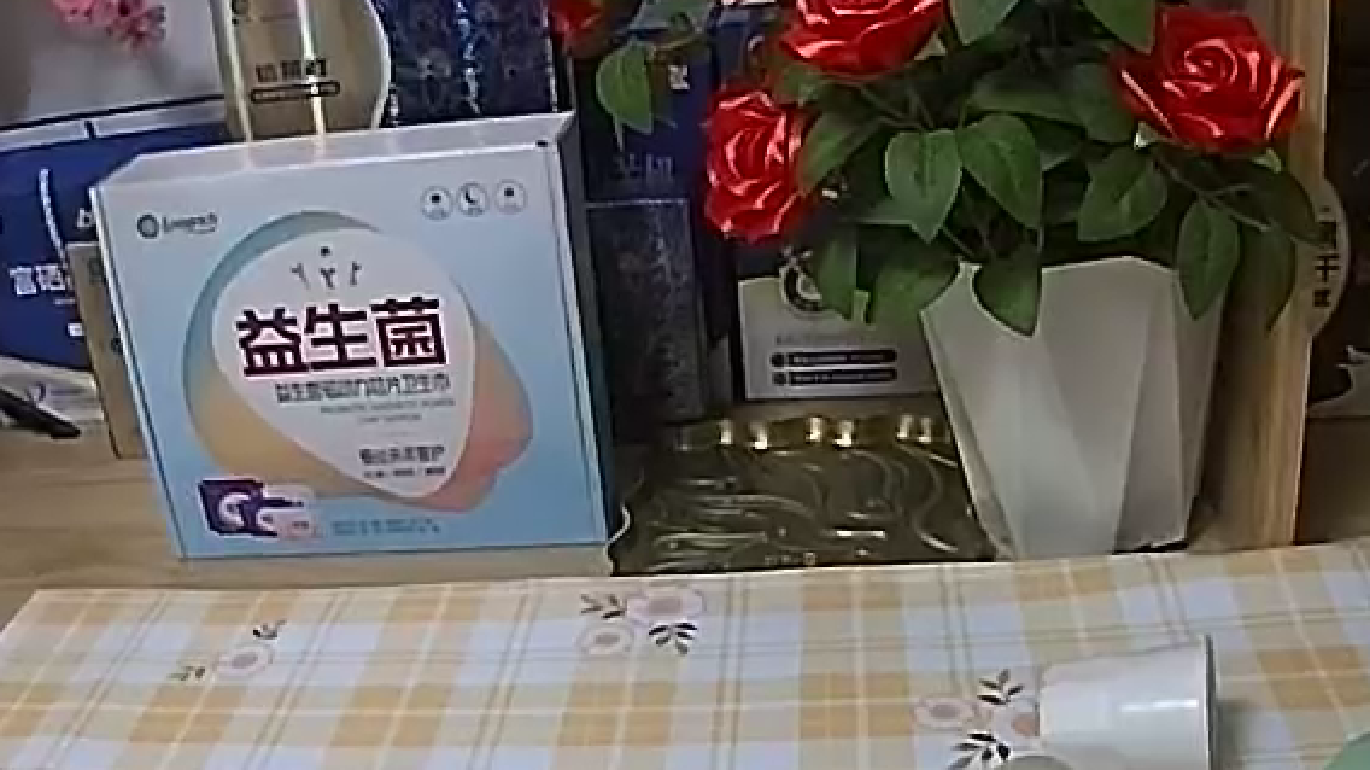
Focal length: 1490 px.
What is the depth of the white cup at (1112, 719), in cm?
57.2
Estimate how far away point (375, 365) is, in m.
0.793
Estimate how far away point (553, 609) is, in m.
0.730
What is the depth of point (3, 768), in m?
0.606
